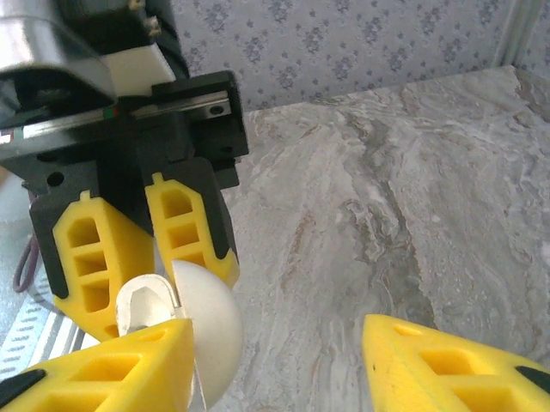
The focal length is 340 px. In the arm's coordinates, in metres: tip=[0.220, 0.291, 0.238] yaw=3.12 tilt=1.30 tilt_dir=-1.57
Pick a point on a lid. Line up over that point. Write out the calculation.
Lid: at (210, 330)
Spot straight below the gripper: below the picture
Gap right in the picture ≈ -0.021 m
Gap up in the picture ≈ 0.004 m
Picture right, in the arm's axes = (cos(yaw), sin(yaw)) = (cos(3.12), sin(3.12)) = (-1.000, 0.022)
Picture up, in the arm's axes = (-sin(yaw), cos(yaw)) = (-0.022, -1.000)
Move = gap right * picture right + gap up * picture up = -0.021 * (-1.000, 0.022) + 0.004 * (-0.022, -1.000) = (0.021, -0.004) m
Target = tip + move = (0.220, 0.291) + (0.021, -0.004) = (0.241, 0.287) m
Length of the move = sqrt(0.021^2 + (-0.004)^2) = 0.021 m
Lined up to begin with (within 0.02 m)? 0.021 >= 0.02, so no
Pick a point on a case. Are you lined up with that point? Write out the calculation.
Case: at (142, 305)
Spot straight below the gripper: below the picture
Gap right in the picture ≈ -0.046 m
Gap up in the picture ≈ 0.015 m
Picture right, in the arm's axes = (cos(yaw), sin(yaw)) = (cos(3.12), sin(3.12)) = (-1.000, 0.022)
Picture up, in the arm's axes = (-sin(yaw), cos(yaw)) = (-0.022, -1.000)
Move = gap right * picture right + gap up * picture up = -0.046 * (-1.000, 0.022) + 0.015 * (-0.022, -1.000) = (0.046, -0.016) m
Target = tip + move = (0.220, 0.291) + (0.046, -0.016) = (0.266, 0.275) m
Length of the move = sqrt(0.046^2 + (-0.016)^2) = 0.049 m
Lined up (within 0.02 m)? 0.049 >= 0.02, so no
